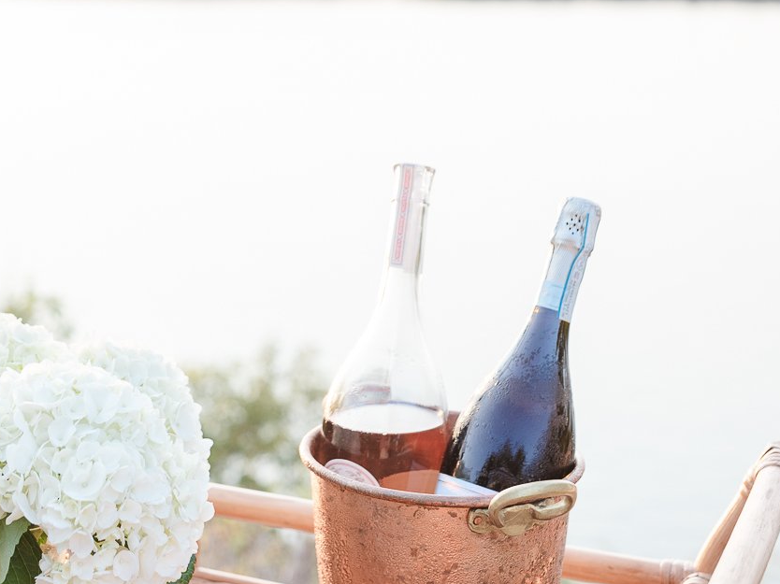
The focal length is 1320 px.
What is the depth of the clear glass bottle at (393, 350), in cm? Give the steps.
Opposite edges: (397, 165), (397, 488)
Actual span ≈ 22.3 cm
Span in pixels = 488 - 165 = 323 px
Depth = focal length * actual span / span in pixels = 1320 * 22.3 / 323 = 91.1 cm
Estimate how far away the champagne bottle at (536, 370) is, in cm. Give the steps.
Opposite edges: (599, 208), (466, 481)
Actual span ≈ 20.5 cm
Span in pixels = sqrt((599 - 466)^2 + (481 - 208)^2) = 304 px
Depth = focal length * actual span / span in pixels = 1320 * 20.5 / 304 = 89.0 cm
